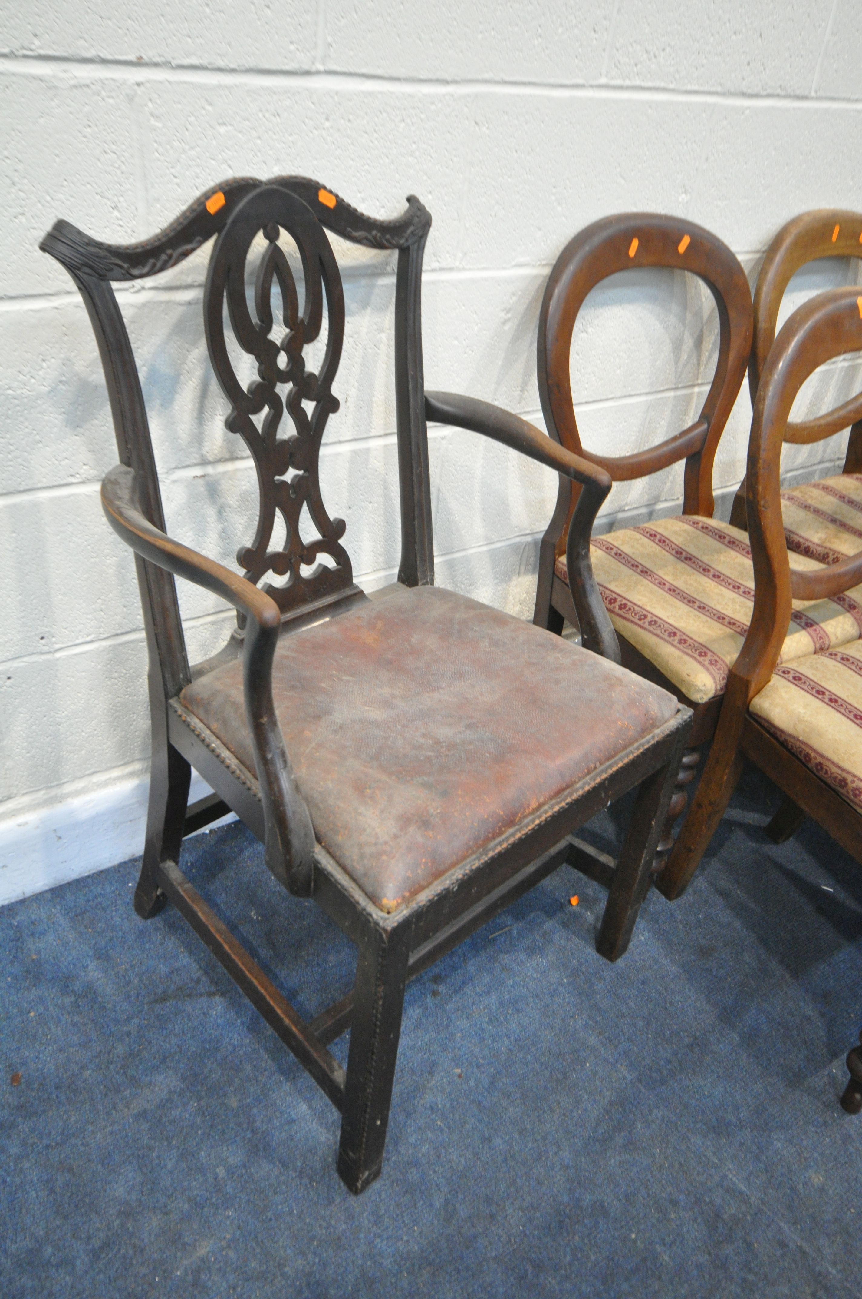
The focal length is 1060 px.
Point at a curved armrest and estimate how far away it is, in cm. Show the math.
Location: (253, 676)
Edge pixels: (121, 465), (308, 890)
Span in the image = √((308 - 121)² + (890 - 465)²) = 464 px
Real span ≈ 44.8 cm
Depth = focal length × real span / span in the image = 1060 × 44.8 / 464 = 102.3 cm
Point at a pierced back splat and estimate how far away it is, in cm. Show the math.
Location: (278, 373)
Edge pixels: (266, 186), (297, 607)
Span in the image = √((297 - 266)² + (607 - 186)²) = 422 px
Real span ≈ 48.6 cm
Depth = focal length × real span / span in the image = 1060 × 48.6 / 422 = 122.1 cm
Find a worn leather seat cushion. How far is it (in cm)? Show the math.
Location: (430, 728)
Edge pixels: (223, 743), (675, 708)
Span in the image = √((675 - 223)² + (743 - 708)²) = 453 px
Real span ≈ 50.2 cm
Depth = focal length × real span / span in the image = 1060 × 50.2 / 453 = 117.5 cm
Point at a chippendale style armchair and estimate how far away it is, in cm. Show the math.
Location: (361, 683)
Edge pixels: (221, 185), (377, 1174)
Span in the image = √((377 - 221)² + (1174 - 185)²) = 1001 px
Real span ≈ 111.4 cm
Depth = focal length × real span / span in the image = 1060 × 111.4 / 1001 = 118.0 cm
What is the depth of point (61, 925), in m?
1.484
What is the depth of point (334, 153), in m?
1.270
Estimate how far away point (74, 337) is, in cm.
120.2
